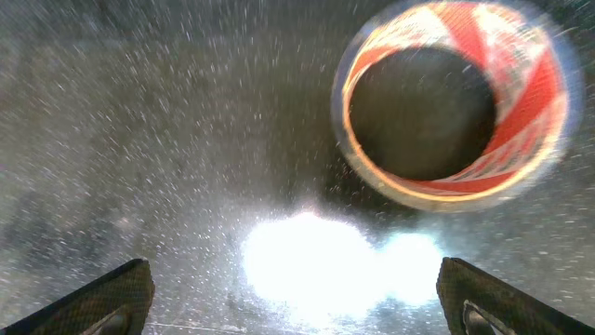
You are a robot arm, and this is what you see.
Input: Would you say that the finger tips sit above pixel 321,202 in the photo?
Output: no
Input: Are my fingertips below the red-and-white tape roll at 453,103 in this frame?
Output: yes
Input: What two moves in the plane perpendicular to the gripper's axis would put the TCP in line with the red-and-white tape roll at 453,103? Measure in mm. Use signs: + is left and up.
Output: [-87, 26]
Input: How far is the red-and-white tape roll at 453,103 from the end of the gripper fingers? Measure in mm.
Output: 134
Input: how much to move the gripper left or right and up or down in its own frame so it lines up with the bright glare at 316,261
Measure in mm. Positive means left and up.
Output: [-11, -67]
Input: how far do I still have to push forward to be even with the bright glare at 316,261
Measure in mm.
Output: 69
